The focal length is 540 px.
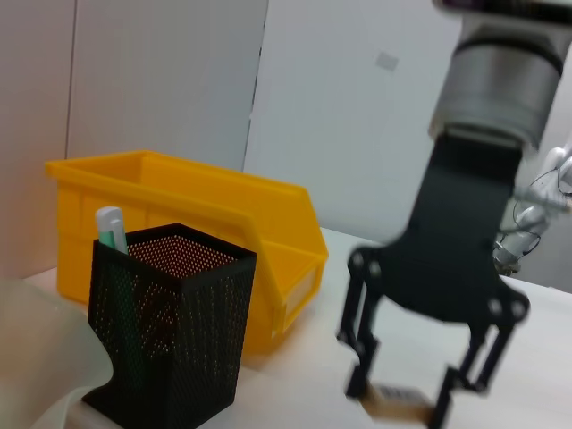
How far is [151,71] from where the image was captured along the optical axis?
606 mm

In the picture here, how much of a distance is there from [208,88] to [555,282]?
225.3 centimetres

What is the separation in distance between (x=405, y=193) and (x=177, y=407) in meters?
0.58

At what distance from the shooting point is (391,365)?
0.46 m

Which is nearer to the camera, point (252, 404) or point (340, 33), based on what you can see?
point (252, 404)

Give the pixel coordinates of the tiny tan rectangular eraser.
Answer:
(400, 400)

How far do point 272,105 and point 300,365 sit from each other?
0.52 meters

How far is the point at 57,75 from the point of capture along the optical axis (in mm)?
484

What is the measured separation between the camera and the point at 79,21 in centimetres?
49.2

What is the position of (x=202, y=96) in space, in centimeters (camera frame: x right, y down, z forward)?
(-10.2, -15.8, 71.9)

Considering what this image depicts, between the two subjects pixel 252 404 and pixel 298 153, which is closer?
pixel 252 404

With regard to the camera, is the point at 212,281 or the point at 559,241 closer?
the point at 212,281

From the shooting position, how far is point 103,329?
327mm

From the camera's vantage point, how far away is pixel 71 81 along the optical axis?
50.1cm

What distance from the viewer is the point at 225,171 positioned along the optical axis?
21.07 inches

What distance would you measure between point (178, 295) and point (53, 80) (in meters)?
0.29

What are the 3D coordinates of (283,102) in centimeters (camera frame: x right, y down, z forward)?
(0.6, -18.0, 85.3)

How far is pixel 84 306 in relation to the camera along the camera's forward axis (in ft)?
1.54
